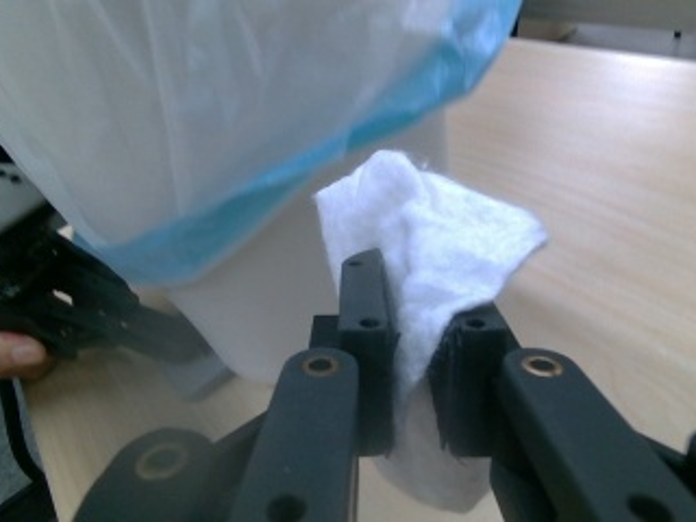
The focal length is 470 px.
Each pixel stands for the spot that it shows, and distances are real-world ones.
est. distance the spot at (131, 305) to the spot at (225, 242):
14 centimetres
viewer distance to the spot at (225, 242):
18 centimetres
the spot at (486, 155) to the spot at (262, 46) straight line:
29 centimetres
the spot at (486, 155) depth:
40 centimetres
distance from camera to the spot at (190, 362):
29 centimetres
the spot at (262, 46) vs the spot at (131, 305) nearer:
the spot at (262, 46)
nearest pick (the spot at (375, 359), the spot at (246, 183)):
the spot at (375, 359)
